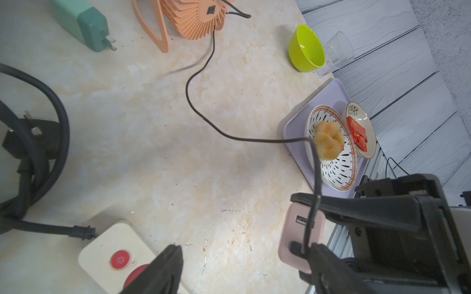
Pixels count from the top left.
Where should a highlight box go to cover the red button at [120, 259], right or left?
left
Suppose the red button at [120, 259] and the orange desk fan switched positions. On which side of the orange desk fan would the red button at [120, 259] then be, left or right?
right
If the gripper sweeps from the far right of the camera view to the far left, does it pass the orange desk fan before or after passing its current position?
after
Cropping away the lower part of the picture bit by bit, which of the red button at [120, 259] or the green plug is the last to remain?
the green plug
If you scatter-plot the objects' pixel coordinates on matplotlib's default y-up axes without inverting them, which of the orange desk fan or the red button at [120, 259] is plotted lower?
the orange desk fan
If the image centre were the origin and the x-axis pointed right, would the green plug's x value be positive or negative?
negative
